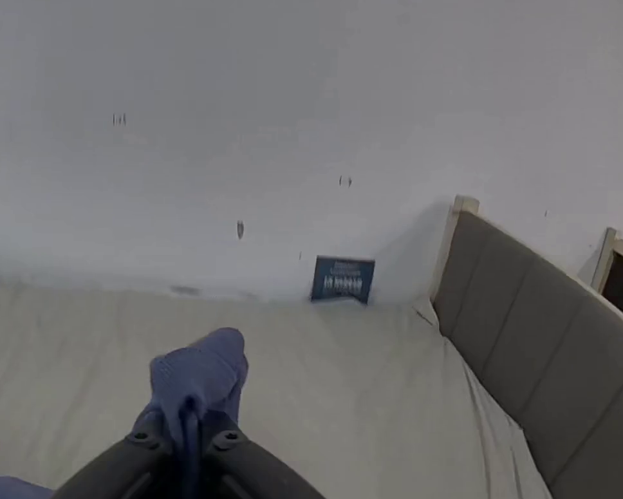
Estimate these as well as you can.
Q: Need depth of point column 309, row 208 from the camera. I need it in millimetres.
A: Approx. 997 mm.
Q: Which is closer to where the photo was taken from, point column 3, row 405 or point column 258, row 232?
A: Point column 3, row 405.
Q: Kindly provide the distance between point column 158, row 210 and point column 309, row 208. I need it in millimetres.
A: Approx. 416 mm.
Q: How far back from the lens is point column 376, row 266? I need it in millimetres.
A: Approx. 1087 mm.
Q: Would you say point column 329, row 315 lies more than 2000 mm from where the camera is? Return a boolean.
A: False
